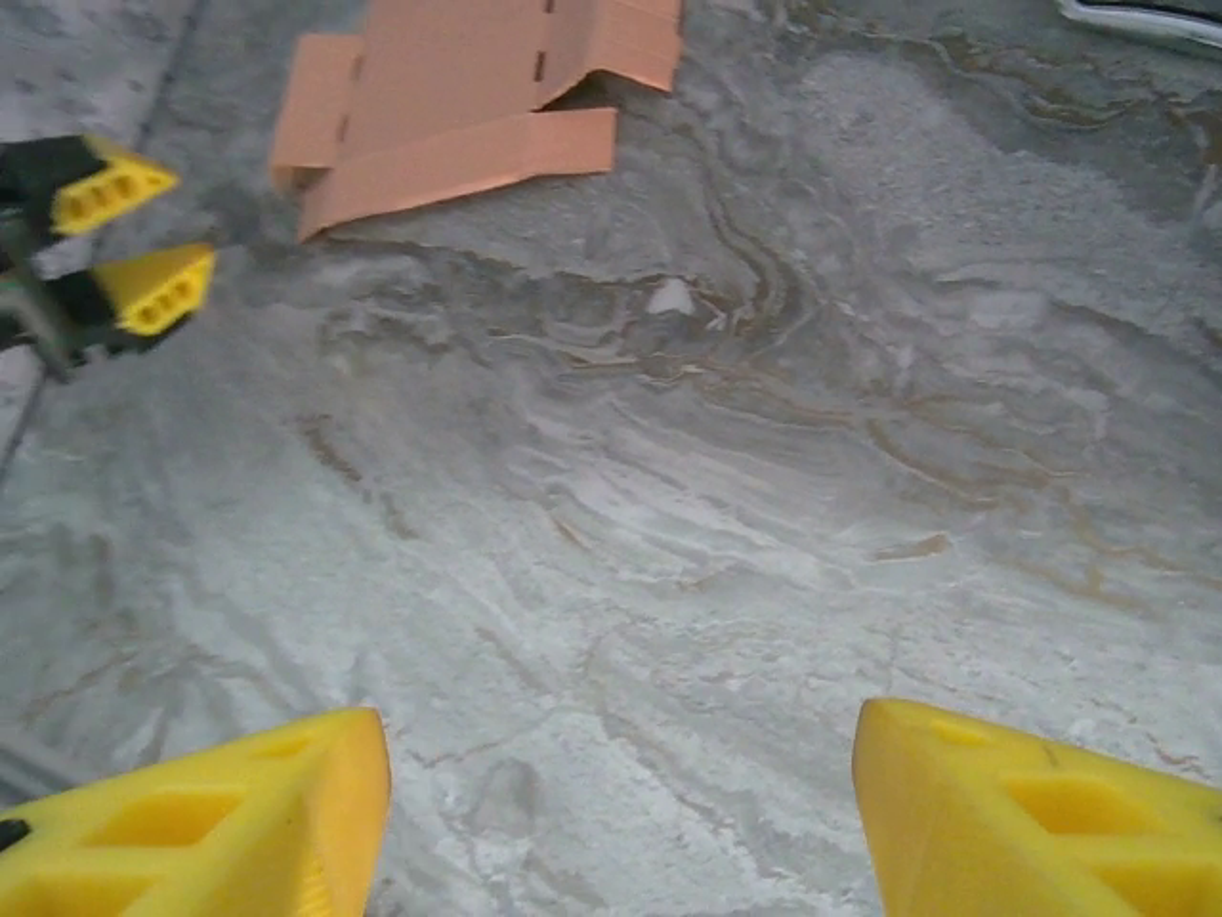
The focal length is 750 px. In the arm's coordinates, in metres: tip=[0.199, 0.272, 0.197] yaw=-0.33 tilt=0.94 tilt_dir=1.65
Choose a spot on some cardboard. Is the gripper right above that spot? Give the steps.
Cardboard: at (413, 113)
Spot straight below the gripper: (891, 749)
Error right in the picture: about -0.204 m
Error up in the picture: about 0.350 m
Picture right, in the arm's axes = (cos(yaw), sin(yaw)) = (cos(-0.33), sin(-0.33)) = (0.946, -0.324)
Picture up, in the arm's axes = (-sin(yaw), cos(yaw)) = (0.324, 0.946)
Move = error right * picture right + error up * picture up = -0.204 * (0.946, -0.324) + 0.350 * (0.324, 0.946) = (-0.080, 0.397) m
Goal = tip + move = (0.199, 0.272) + (-0.080, 0.397) = (0.119, 0.669) m
Length of the move = sqrt((-0.080)^2 + 0.397^2) = 0.405 m
Lined up (within 0.02 m)? 0.405 >= 0.02, so no
